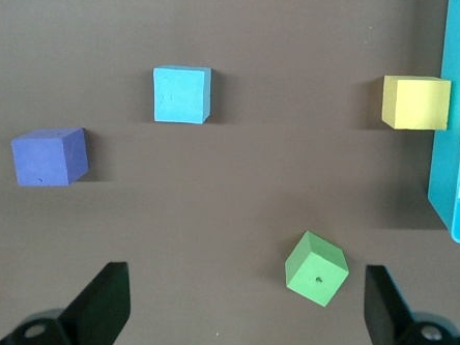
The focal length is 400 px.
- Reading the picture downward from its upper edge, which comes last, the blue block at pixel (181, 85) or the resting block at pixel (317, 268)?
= the resting block
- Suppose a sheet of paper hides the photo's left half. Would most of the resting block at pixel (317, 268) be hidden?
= no
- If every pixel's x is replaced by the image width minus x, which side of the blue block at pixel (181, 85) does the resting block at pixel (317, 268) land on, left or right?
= left
